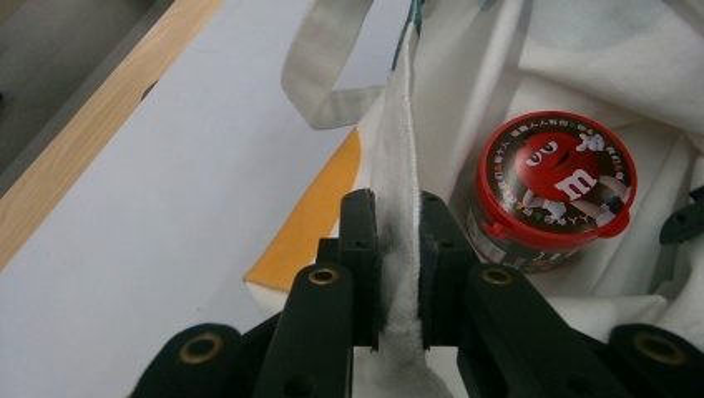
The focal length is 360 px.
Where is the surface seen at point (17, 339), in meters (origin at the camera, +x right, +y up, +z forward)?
(-0.245, -0.103, 0.262)

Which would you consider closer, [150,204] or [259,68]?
[150,204]

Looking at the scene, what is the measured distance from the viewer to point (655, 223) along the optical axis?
20.2 cm

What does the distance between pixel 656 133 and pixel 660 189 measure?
0.038 metres

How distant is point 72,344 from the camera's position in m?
0.252

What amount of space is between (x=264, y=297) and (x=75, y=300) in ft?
0.645

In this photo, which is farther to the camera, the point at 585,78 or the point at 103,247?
the point at 103,247

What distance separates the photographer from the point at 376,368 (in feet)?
0.285

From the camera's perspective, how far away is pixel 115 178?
305 millimetres

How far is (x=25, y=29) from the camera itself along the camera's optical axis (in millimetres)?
1528

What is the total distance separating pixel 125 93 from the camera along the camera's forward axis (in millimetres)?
376

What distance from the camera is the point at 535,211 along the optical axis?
153mm

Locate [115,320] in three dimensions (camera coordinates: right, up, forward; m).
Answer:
(-0.168, -0.086, 0.252)

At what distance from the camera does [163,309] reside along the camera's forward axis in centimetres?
24.9

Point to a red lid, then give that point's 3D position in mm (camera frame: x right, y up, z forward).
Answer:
(552,188), at (86, 5, 154)

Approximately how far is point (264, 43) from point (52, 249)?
249mm

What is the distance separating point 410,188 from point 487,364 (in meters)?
0.042

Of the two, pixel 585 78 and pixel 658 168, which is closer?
pixel 585 78
